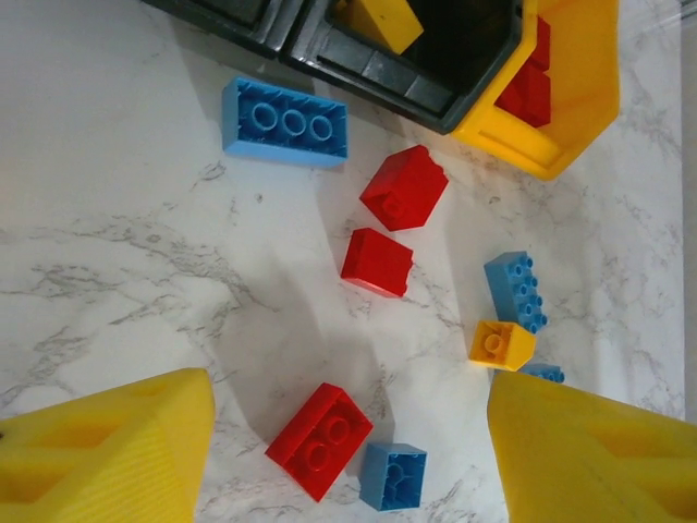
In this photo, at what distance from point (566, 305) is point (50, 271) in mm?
398

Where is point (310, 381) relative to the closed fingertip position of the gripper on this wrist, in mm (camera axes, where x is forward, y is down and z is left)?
(142, 38, 21)

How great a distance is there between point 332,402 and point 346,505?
0.076 meters

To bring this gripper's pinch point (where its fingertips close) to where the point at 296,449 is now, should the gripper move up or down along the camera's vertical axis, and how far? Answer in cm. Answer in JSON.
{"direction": "down", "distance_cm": 6.5}

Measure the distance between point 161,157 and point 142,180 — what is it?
0.015m

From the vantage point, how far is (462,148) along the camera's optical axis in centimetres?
32.3

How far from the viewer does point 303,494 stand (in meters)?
0.231

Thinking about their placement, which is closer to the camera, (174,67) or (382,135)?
(174,67)

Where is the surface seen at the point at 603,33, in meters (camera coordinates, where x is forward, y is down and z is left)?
(0.313, -0.168, -0.190)

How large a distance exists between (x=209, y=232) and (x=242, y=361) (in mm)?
67

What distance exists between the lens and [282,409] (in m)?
0.227

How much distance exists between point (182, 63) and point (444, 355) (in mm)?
240

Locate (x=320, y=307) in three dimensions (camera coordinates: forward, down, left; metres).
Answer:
(0.244, 0.027, 0.015)

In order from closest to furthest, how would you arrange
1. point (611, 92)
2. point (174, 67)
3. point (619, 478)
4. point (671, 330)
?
1. point (619, 478)
2. point (174, 67)
3. point (611, 92)
4. point (671, 330)

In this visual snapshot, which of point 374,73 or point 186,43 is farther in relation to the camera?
point 374,73

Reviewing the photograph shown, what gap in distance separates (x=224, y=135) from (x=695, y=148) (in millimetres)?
711

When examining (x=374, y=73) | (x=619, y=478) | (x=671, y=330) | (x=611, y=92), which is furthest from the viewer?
(x=671, y=330)

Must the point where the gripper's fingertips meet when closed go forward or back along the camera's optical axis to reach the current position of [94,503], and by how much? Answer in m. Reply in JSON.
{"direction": "back", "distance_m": 0.041}

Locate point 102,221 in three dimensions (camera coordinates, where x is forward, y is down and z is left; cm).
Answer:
(18.4, -1.6, 10.6)

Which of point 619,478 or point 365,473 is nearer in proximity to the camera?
point 619,478

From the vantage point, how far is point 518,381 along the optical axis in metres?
0.083

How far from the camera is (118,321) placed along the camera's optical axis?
0.606 feet

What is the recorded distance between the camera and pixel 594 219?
1.433 ft

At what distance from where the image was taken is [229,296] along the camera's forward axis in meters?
0.214

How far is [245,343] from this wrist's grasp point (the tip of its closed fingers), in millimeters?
134

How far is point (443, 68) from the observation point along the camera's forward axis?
10.42 inches

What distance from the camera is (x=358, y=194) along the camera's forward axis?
26.4cm
